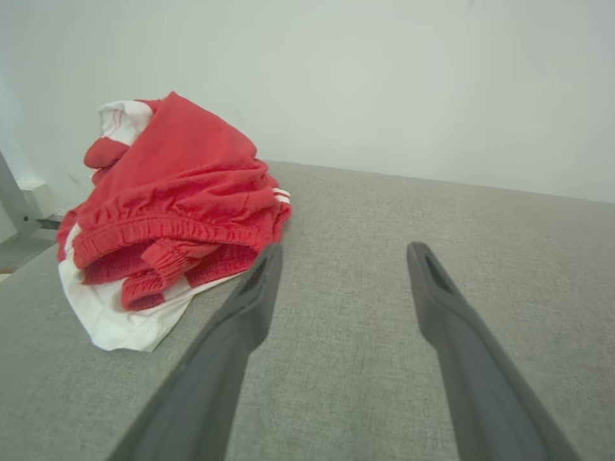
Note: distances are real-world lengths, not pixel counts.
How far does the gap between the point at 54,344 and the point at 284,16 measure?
1.912ft

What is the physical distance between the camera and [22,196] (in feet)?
2.890

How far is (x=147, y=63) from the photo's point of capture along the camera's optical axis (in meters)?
0.663

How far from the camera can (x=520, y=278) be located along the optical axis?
0.819 ft

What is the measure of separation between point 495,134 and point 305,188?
1.349 feet

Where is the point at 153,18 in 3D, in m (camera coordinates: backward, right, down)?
(-0.617, -0.288, -0.398)

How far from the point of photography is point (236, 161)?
302mm

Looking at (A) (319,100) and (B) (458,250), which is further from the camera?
(A) (319,100)

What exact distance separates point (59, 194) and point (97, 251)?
87.5cm

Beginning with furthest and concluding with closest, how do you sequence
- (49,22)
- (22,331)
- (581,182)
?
(49,22) → (581,182) → (22,331)

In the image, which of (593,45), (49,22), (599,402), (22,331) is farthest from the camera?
(49,22)

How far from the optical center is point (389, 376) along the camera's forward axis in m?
0.188

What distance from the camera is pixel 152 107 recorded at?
300 mm

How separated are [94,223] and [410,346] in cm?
23.8

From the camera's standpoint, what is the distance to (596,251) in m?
0.281

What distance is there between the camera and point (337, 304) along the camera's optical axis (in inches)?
9.26

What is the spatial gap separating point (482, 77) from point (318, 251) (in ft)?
1.573

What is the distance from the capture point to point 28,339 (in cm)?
23.4

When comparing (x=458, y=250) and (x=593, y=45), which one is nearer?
(x=458, y=250)

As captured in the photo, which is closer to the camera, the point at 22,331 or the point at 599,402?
the point at 599,402

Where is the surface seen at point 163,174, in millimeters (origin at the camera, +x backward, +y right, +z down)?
(-269, -117, -46)

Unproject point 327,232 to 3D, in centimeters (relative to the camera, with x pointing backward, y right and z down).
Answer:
(-31.3, 2.1, 0.2)

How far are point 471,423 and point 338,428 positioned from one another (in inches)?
5.34
